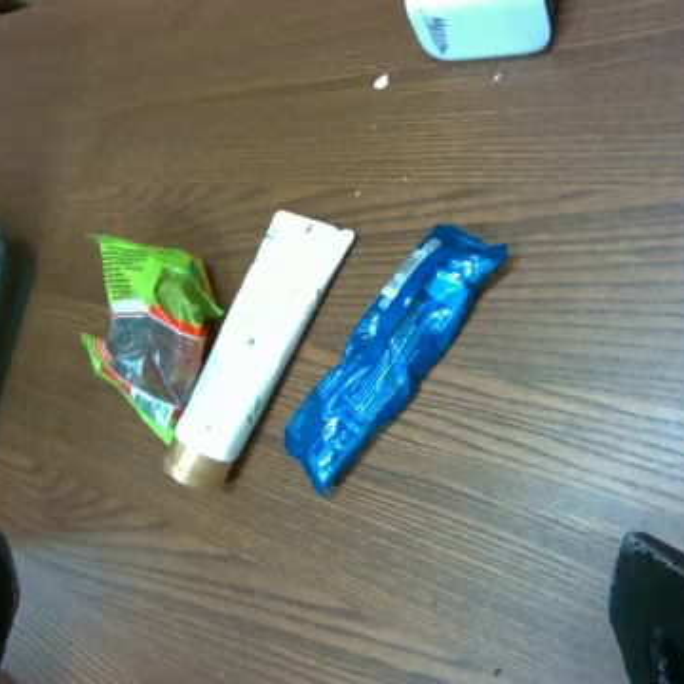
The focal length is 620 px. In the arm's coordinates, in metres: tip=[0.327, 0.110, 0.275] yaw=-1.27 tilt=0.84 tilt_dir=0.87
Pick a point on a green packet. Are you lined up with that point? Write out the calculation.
Green packet: pixel (149, 352)
Spot straight below the gripper: (584, 517)
Gap right in the image ≈ -0.305 m
Gap up in the image ≈ 0.120 m
Image right, in the arm's axes = (cos(yaw), sin(yaw)) = (cos(-1.27), sin(-1.27)) = (0.296, -0.955)
Image up, in the arm's axes = (-sin(yaw), cos(yaw)) = (0.955, 0.296)
Move = gap right × image right + gap up × image up = -0.305 × (0.296, -0.955) + 0.120 × (0.955, 0.296) = (0.024, 0.327) m
Goal = tip + move = (0.327, 0.110) + (0.024, 0.327) = (0.351, 0.437) m
Length of the move = √(0.024² + 0.327²) = 0.328 m
Lined up (within 0.02 m)? 0.328 ≥ 0.02, so no
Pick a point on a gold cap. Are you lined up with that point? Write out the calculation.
Gold cap: pixel (198, 472)
Spot straight below the gripper: (584, 517)
Gap right in the image ≈ -0.249 m
Gap up in the image ≈ 0.026 m
Image right, in the arm's axes = (cos(yaw), sin(yaw)) = (cos(-1.27), sin(-1.27)) = (0.296, -0.955)
Image up, in the arm's axes = (-sin(yaw), cos(yaw)) = (0.955, 0.296)
Move = gap right × image right + gap up × image up = -0.249 × (0.296, -0.955) + 0.026 × (0.955, 0.296) = (-0.049, 0.245) m
Goal = tip + move = (0.327, 0.110) + (-0.049, 0.245) = (0.278, 0.355) m
Length of the move = √((-0.049)² + 0.245²) = 0.250 m
Lined up (within 0.02 m)? 0.250 ≥ 0.02, so no
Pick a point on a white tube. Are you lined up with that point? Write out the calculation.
White tube: pixel (304, 246)
Spot straight below the gripper: (584, 517)
Gap right in the image ≈ -0.174 m
Gap up in the image ≈ 0.190 m
Image right, in the arm's axes = (cos(yaw), sin(yaw)) = (cos(-1.27), sin(-1.27)) = (0.296, -0.955)
Image up, in the arm's axes = (-sin(yaw), cos(yaw)) = (0.955, 0.296)
Move = gap right × image right + gap up × image up = -0.174 × (0.296, -0.955) + 0.190 × (0.955, 0.296) = (0.130, 0.222) m
Goal = tip + move = (0.327, 0.110) + (0.130, 0.222) = (0.457, 0.332) m
Length of the move = √(0.130² + 0.222²) = 0.257 m
Lined up (within 0.02 m)? 0.257 ≥ 0.02, so no
